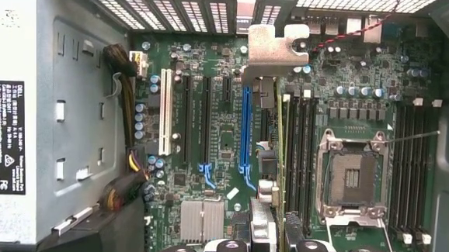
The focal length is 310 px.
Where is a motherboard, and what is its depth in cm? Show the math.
Position in the image: (204, 136)
Opposite edges: (135, 135), (435, 144)
Size in pixels = √((435 − 135)² + (144 − 135)²) = 300 px
True size ≈ 31.9 cm
Depth = focal length × true size / size in pixels = 310 × 31.9 / 300 = 33.0 cm
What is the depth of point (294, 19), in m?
0.30
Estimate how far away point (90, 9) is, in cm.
22.9
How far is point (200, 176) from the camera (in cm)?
32.0
